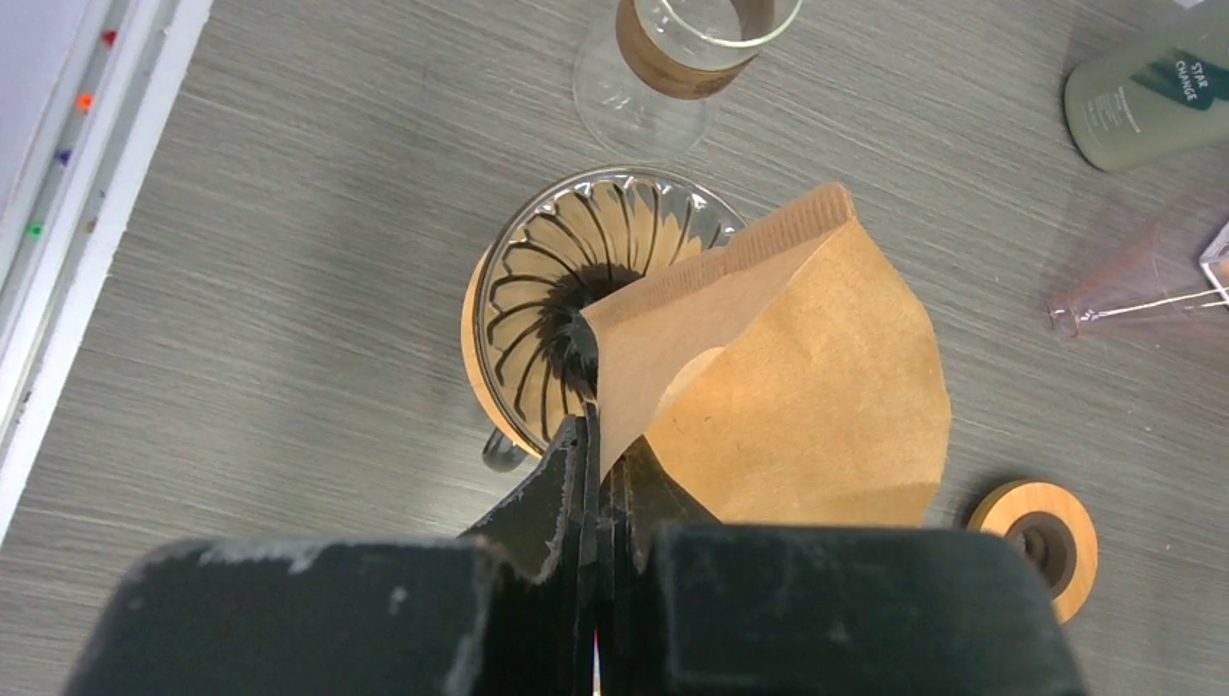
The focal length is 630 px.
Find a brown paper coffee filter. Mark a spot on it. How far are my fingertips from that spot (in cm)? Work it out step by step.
Where the fingertips would meet: pixel (601, 427), depth ~ 14.9 cm
Brown paper coffee filter: pixel (800, 434), depth ~ 14.6 cm
Forward = object depth - fingertip depth = 14.6 - 14.9 = -0.3 cm
Right of the fingertips ~ 4.7 cm
Down from the fingertips ~ 0.1 cm
Total distance = sqrt(forward**2 + right**2 + down**2) = sqrt((-0.3)**2 + 4.7**2 + 0.1**2) = 4.7 cm
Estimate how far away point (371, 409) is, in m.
0.348
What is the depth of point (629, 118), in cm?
38.6
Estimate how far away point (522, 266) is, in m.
0.219
